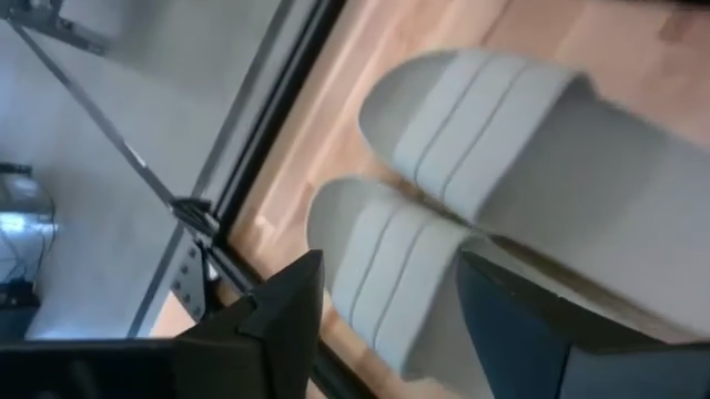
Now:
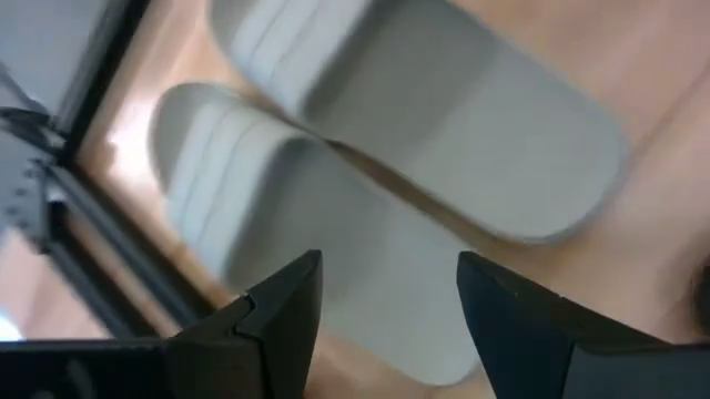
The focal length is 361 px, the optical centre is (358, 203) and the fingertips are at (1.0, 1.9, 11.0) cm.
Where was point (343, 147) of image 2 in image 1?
[507, 242]
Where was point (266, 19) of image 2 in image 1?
[430, 132]
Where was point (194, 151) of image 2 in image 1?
[363, 247]
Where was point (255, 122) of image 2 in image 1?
[424, 223]
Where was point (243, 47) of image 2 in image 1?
[406, 155]
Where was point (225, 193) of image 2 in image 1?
[400, 291]
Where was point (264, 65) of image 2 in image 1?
[434, 176]
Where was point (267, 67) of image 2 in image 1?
[438, 177]
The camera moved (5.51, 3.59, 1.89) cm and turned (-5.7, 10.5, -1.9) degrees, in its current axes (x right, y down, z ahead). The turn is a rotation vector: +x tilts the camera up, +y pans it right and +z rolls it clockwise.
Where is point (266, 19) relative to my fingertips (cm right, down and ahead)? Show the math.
In image 1: (430, 132)
Lens distortion: small
Without the rotation = (430, 132) rotated by (5.7, -10.5, 1.9) degrees = (367, 97)
Shift in x = 367 - 266 = 101 px
Pixels from centre = 367 - 358 = 9 px
Depth = (focal length * move right - pixels from centre * move ahead) / shift = (361 * 5.51 - 9 * 1.89) / 101 = (1989.11 - 17.01) / 101 = 1972.1 / 101 = 19.5 cm
Right of the camera = (x - centre x) * depth / focal length = (266 - 358) * 19.5 / 361 = -5.0 cm
Down from the camera = (y - centre y) * depth / focal length = (19 - 203) * 19.5 / 361 = -9.9 cm
Offset = (right, down, depth) - fingertips = (-5.0, -9.9, 19.5) - (1.0, 1.9, 11.0) = (-6.0, -11.8, 8.5) cm
Between the fingers? no
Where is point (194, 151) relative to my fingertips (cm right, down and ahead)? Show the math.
In image 1: (363, 247)
Lens distortion: small
Without the rotation = (363, 247) rotated by (5.7, -10.5, 1.9) degrees = (296, 210)
Shift in x = 296 - 194 = 102 px
Pixels from centre = 296 - 358 = -62 px
Depth = (focal length * move right - pixels from centre * move ahead) / shift = (361 * 5.51 - (-62) * 1.89) / 102 = (1989.11 - (-117.18)) / 102 = 2106.29 / 102 = 20.6 cm
Right of the camera = (x - centre x) * depth / focal length = (194 - 358) * 20.6 / 361 = -9.4 cm
Down from the camera = (y - centre y) * depth / focal length = (151 - 203) * 20.6 / 361 = -3.0 cm
Offset = (right, down, depth) - fingertips = (-9.4, -3.0, 20.6) - (1.0, 1.9, 11.0) = (-10.4, -4.9, 9.6) cm
Between the fingers? no
